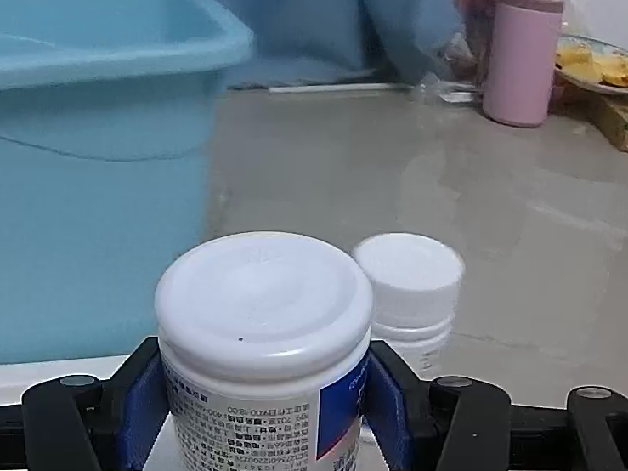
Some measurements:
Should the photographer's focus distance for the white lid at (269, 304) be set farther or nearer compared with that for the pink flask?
nearer
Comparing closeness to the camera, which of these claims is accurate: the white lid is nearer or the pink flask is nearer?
the white lid is nearer
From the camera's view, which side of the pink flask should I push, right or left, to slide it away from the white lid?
left
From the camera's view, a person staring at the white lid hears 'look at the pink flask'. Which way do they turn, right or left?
right
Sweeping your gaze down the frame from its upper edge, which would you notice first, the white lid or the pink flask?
the pink flask
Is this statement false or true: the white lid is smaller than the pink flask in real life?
true
